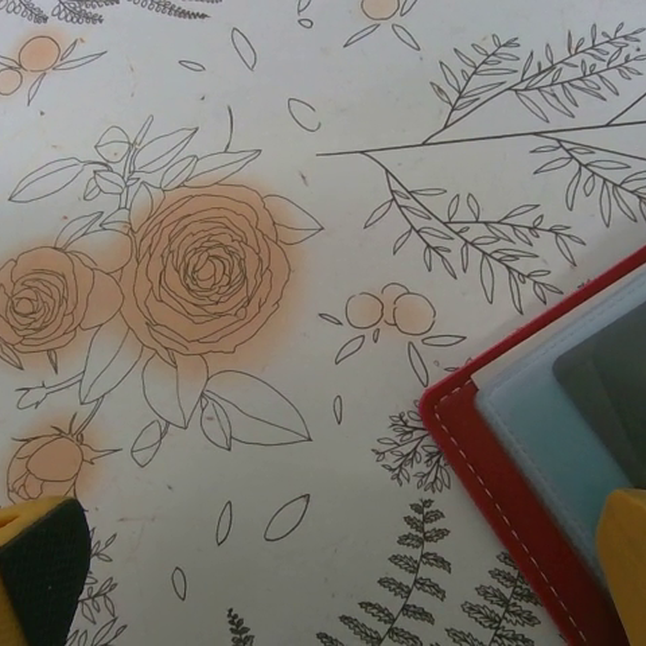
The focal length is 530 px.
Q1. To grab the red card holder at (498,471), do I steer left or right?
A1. right

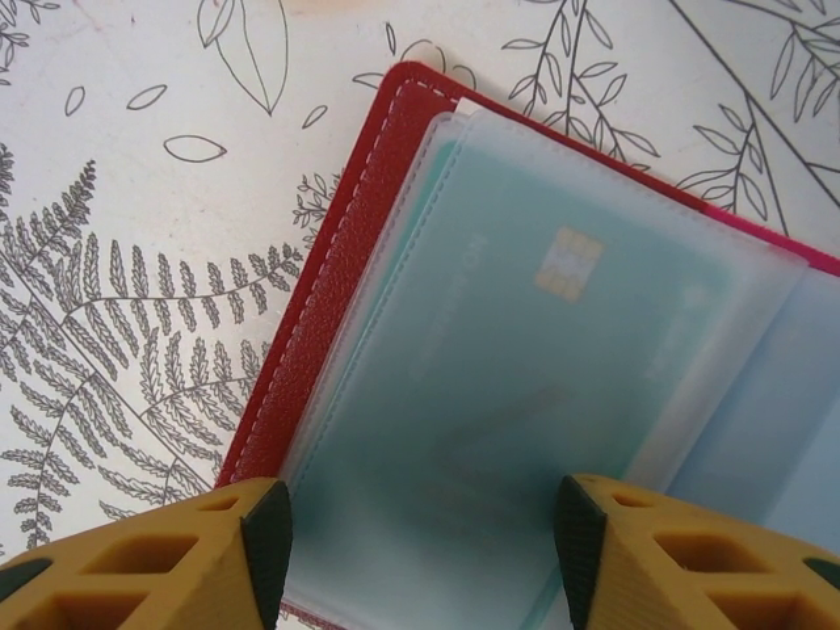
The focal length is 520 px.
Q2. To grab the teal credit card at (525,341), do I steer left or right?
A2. right

